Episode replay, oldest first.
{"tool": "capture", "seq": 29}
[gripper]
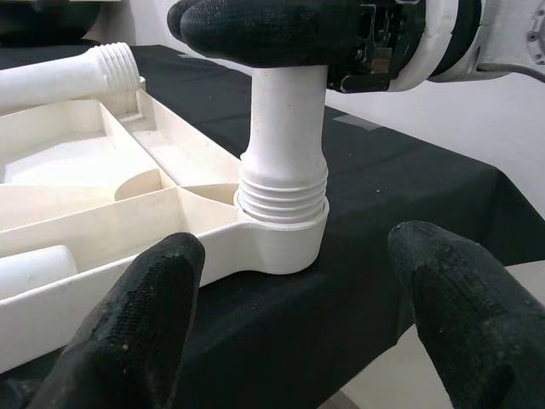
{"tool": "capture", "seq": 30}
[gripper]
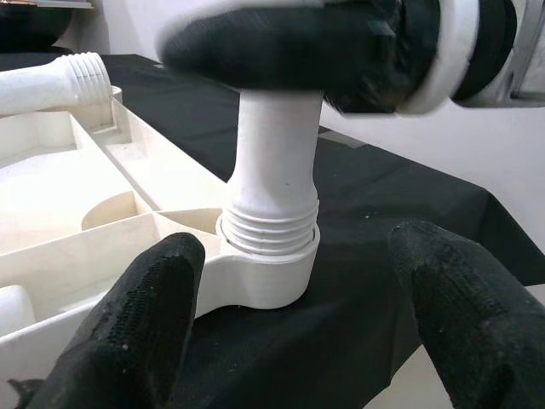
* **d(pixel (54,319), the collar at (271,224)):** 99 mm
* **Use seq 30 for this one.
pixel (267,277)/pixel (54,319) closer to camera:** Pixel (54,319)
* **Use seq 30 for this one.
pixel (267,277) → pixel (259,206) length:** 41 mm
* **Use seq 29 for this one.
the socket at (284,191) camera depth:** 190 mm
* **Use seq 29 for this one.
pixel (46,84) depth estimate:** 370 mm
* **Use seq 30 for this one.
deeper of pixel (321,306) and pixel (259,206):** Pixel (321,306)
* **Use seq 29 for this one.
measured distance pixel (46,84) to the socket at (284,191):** 335 mm
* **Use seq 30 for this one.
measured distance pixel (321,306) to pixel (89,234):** 144 mm
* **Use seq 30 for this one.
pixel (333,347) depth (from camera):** 207 mm
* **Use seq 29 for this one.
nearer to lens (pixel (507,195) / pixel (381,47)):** Pixel (381,47)
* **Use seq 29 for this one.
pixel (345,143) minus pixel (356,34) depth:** 291 mm
